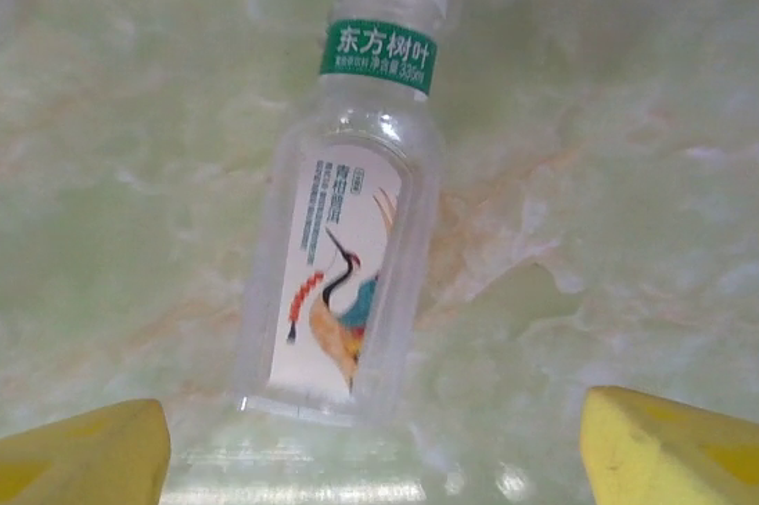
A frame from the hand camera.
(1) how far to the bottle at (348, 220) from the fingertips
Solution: About 3.2 inches
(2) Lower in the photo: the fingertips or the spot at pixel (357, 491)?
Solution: The spot at pixel (357, 491)
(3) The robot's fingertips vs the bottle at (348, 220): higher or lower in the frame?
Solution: Lower
